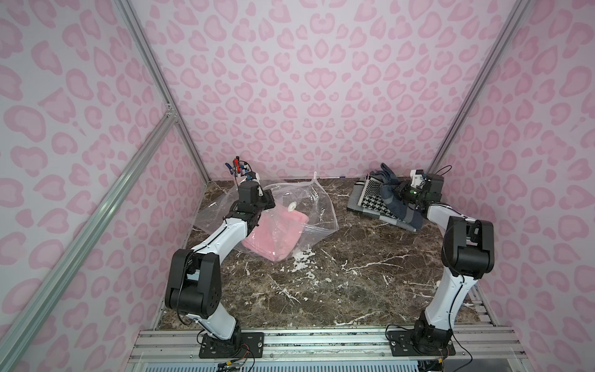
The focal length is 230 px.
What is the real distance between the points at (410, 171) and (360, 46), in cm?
50.6
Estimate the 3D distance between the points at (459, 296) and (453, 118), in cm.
77.5
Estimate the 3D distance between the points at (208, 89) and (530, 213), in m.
1.201
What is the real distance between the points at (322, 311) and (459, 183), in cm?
81.8
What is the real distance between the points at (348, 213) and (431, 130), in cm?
53.6
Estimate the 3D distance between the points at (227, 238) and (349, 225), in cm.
62.0
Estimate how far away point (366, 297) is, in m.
0.848
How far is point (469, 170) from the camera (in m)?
0.978
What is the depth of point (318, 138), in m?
1.096
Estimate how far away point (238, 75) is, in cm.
88.4
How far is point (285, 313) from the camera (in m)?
0.818
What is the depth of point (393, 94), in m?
0.941
